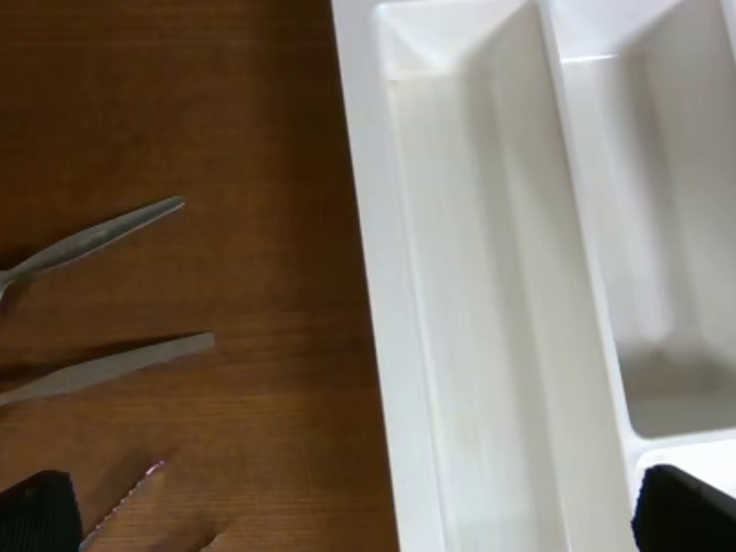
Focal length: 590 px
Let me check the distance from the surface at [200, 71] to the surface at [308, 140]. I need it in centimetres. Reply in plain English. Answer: As the crow flies, the surface at [200, 71] to the surface at [308, 140] is 6.8cm.
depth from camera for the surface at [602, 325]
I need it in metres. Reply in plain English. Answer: The surface at [602, 325] appears at a camera distance of 0.234m.
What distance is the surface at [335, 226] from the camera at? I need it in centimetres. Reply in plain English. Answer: From where the picture was taken, the surface at [335, 226] is about 29.2cm away.
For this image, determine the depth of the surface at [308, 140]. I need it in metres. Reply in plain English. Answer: The camera sees the surface at [308, 140] at a depth of 0.300m.
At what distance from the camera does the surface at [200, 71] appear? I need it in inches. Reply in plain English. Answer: The camera sees the surface at [200, 71] at a depth of 12.1in.
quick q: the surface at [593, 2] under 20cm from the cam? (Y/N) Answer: N.
